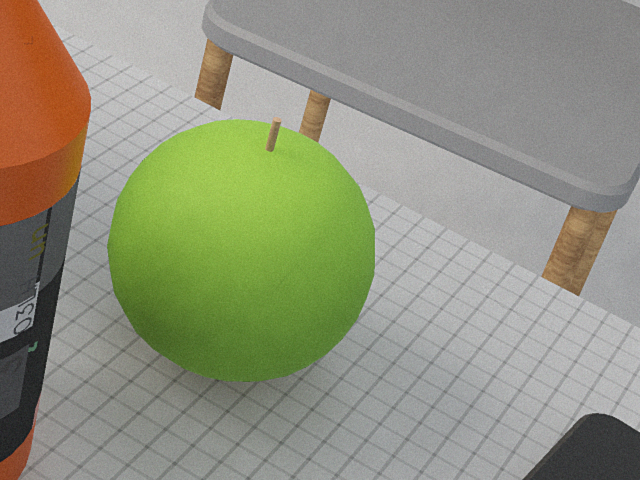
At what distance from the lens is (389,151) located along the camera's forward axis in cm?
214.2

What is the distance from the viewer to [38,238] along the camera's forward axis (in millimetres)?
331

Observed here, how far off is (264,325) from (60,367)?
69 mm

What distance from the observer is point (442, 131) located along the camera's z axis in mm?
1317

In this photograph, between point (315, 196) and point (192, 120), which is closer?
point (315, 196)

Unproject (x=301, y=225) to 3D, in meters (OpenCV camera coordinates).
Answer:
(-0.005, -0.004, 0.399)

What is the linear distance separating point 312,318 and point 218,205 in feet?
0.136

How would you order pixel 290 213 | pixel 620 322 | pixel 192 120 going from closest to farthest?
pixel 290 213
pixel 620 322
pixel 192 120

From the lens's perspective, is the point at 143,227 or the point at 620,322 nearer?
the point at 143,227

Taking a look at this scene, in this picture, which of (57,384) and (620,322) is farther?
(620,322)

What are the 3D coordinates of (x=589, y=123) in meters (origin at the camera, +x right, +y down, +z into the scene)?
(0.255, -0.110, 1.376)

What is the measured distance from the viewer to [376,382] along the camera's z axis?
1.500ft

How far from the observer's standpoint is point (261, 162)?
40.7 centimetres

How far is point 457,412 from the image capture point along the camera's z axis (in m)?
0.455

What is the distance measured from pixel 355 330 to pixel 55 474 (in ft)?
0.398

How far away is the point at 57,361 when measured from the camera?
1.410ft

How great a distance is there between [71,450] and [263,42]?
0.981 meters

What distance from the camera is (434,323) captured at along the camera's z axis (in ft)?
1.604

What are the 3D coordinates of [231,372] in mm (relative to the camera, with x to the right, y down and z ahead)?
(-25, 38, 415)

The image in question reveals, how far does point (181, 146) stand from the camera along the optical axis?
1.360 ft

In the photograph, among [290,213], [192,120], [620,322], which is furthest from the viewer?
[192,120]

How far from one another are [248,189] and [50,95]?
0.092 m

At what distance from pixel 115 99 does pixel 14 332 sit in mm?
221
